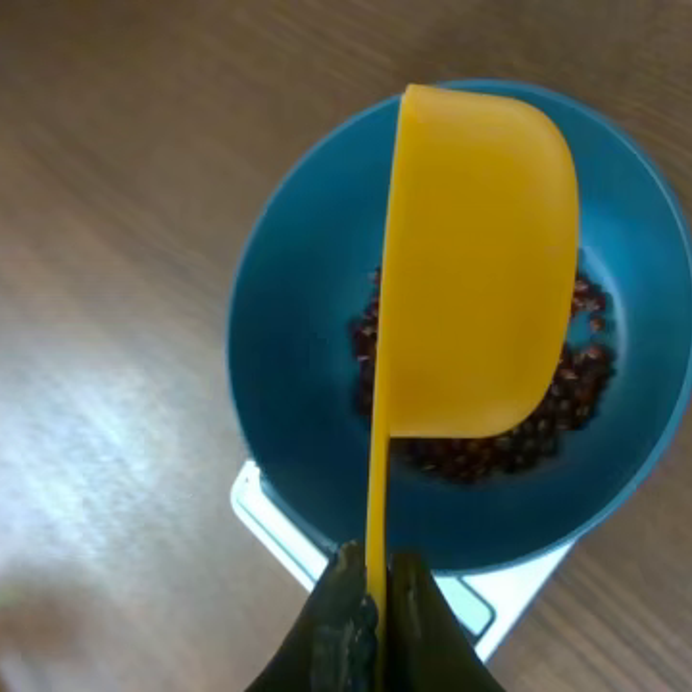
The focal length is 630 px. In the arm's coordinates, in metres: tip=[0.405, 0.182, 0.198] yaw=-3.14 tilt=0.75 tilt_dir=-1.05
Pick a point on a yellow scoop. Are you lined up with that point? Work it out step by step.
Yellow scoop: at (481, 218)
Where the gripper would land, going straight down: (541, 521)
Offset right in the image ≈ 0.015 m (measured in the arm's xy plane; from this camera angle, the point appears left of the landing spot)
Offset up in the image ≈ 0.056 m
Image right, in the arm's axes = (cos(yaw), sin(yaw)) = (cos(-3.14), sin(-3.14)) = (-1.000, -0.002)
Image up, in the arm's axes = (-sin(yaw), cos(yaw)) = (0.002, -1.000)
Move = offset right × image right + offset up × image up = 0.015 × (-1.000, -0.002) + 0.056 × (0.002, -1.000) = (-0.015, -0.056) m
New position = tip + move = (0.405, 0.182) + (-0.015, -0.056) = (0.390, 0.126) m
Distance to move = √((-0.015)² + (-0.056)²) = 0.058 m
Lined up (within 0.02 m)? 0.058 ≥ 0.02, so no
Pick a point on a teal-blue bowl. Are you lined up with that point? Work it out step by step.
Teal-blue bowl: at (487, 525)
Where the gripper would land, going straight down: (541, 521)
Offset right in the image ≈ -0.024 m
Offset up in the image ≈ -0.003 m
Image right, in the arm's axes = (cos(yaw), sin(yaw)) = (cos(-3.14), sin(-3.14)) = (-1.000, -0.002)
Image up, in the arm's axes = (-sin(yaw), cos(yaw)) = (0.002, -1.000)
Move = offset right × image right + offset up × image up = -0.024 × (-1.000, -0.002) + (-0.003) × (0.002, -1.000) = (0.024, 0.003) m
New position = tip + move = (0.405, 0.182) + (0.024, 0.003) = (0.429, 0.185) m
Distance to move = √(0.024² + 0.003²) = 0.024 m
Lined up (within 0.02 m)? 0.024 ≥ 0.02, so no
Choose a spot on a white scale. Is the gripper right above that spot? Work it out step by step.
White scale: at (491, 596)
Where the gripper would land, going straight down: (541, 521)
Offset right in the image ≈ -0.036 m
Offset up in the image ≈ -0.036 m
Image right, in the arm's axes = (cos(yaw), sin(yaw)) = (cos(-3.14), sin(-3.14)) = (-1.000, -0.002)
Image up, in the arm's axes = (-sin(yaw), cos(yaw)) = (0.002, -1.000)
Move = offset right × image right + offset up × image up = -0.036 × (-1.000, -0.002) + (-0.036) × (0.002, -1.000) = (0.036, 0.036) m
New position = tip + move = (0.405, 0.182) + (0.036, 0.036) = (0.441, 0.218) m
Distance to move = √(0.036² + 0.036²) = 0.051 m
Lined up (within 0.02 m)? 0.051 ≥ 0.02, so no
